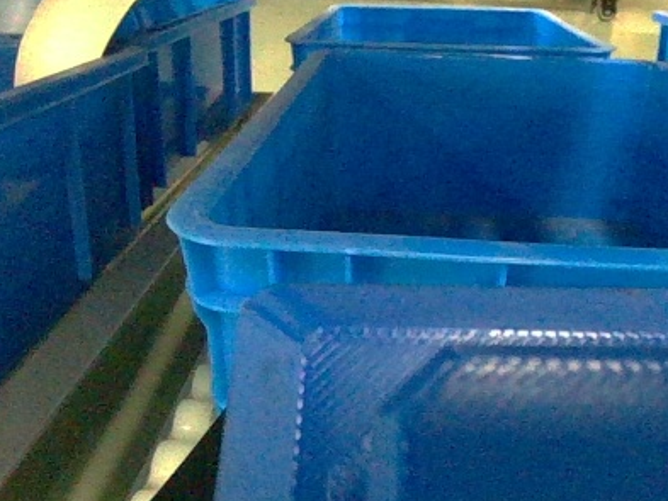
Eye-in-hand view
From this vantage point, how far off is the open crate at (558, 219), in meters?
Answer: 0.644 meters
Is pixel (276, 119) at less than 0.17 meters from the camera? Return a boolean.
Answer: false
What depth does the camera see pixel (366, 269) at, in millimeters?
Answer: 233 millimeters
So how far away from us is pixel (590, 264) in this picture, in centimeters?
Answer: 21.9 centimeters
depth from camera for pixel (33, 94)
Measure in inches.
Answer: 16.8 inches
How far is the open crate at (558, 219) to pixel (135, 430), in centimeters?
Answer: 42.4 centimeters
